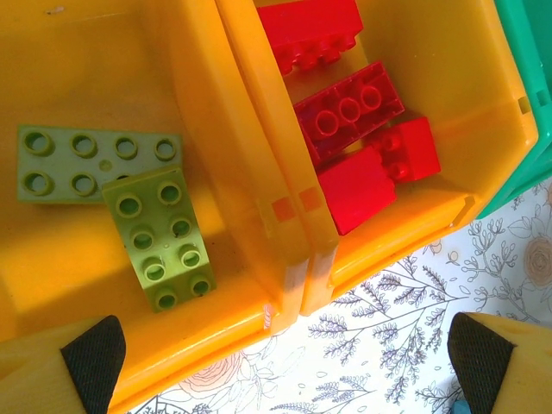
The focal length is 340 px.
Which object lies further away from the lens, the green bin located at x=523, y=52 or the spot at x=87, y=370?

The green bin located at x=523, y=52 is further away.

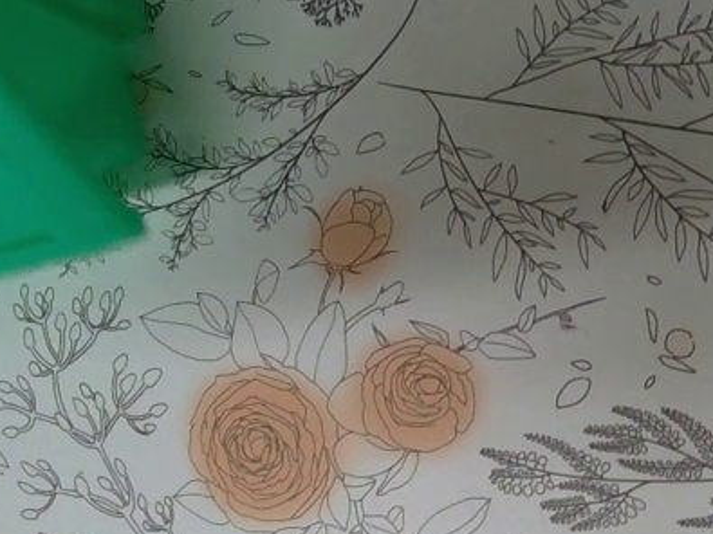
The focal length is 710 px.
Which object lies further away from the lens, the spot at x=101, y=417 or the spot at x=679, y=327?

The spot at x=101, y=417 is further away.

